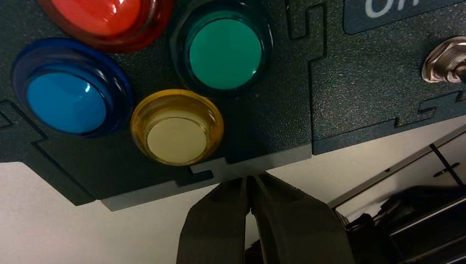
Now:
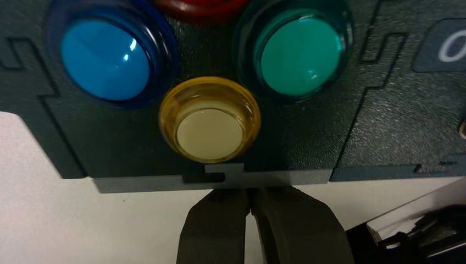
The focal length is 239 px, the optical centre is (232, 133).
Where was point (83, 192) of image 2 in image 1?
[19, 178]
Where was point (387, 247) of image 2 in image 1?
[354, 229]
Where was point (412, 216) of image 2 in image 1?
[378, 199]
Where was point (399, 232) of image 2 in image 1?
[363, 214]
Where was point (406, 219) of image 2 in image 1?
[373, 203]
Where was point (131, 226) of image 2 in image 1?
[81, 216]
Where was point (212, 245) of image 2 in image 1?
on the gripper
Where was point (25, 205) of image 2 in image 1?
out of view
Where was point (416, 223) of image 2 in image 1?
[381, 206]
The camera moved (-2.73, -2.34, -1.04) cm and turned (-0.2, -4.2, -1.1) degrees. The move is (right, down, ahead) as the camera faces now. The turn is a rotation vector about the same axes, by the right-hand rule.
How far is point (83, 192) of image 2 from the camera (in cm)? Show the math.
Match in image 1: (19, 178)
Lens distortion: small
Without the rotation = (19, 178) rotated by (0.2, 4.2, 1.1) degrees = (48, 171)
Parallax in x = 48 − 83 = -35 px
Pixels from centre = 48 − 232 = -184 px
Depth = (focal length × move right − pixels from centre × move ahead) ÷ parallax = (239 × (-2.73) − (-184) × (-1.04)) ÷ (-35) = (-652.47 − 191.36) ÷ (-35) = -843.83 ÷ (-35) = 24.1 cm
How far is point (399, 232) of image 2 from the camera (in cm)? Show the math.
Match in image 1: (363, 214)
Lens distortion: small
Without the rotation = (363, 214) rotated by (0.2, 4.2, 1.1) degrees = (385, 219)
Parallax in x = 385 − 399 = -14 px
Pixels from centre = 385 − 232 = 153 px
Depth = (focal length × move right − pixels from centre × move ahead) ÷ parallax = (239 × (-2.73) − 153 × (-1.04)) ÷ (-14) = (-652.47 − (-159.12)) ÷ (-14) = -493.35 ÷ (-14) = 35.2 cm
